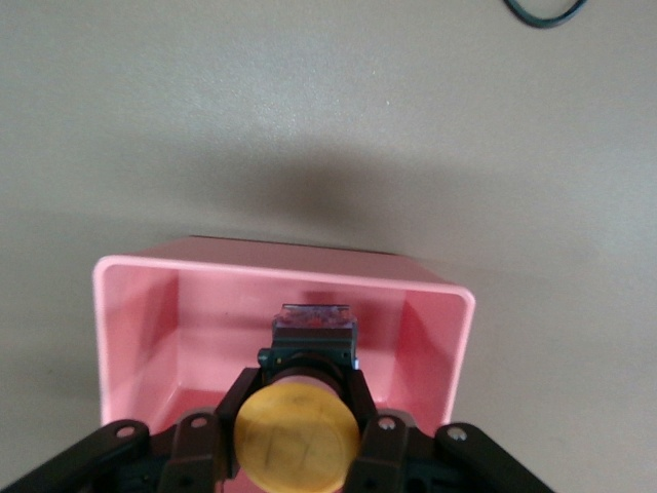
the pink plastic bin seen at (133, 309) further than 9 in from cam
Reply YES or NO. NO
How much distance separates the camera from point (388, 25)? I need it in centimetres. 19.5 cm
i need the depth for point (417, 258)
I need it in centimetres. 22.5 cm
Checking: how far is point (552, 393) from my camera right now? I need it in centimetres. 25.1 cm
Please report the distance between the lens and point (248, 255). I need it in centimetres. 17.5 cm
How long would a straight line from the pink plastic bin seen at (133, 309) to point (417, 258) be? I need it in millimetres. 145 mm
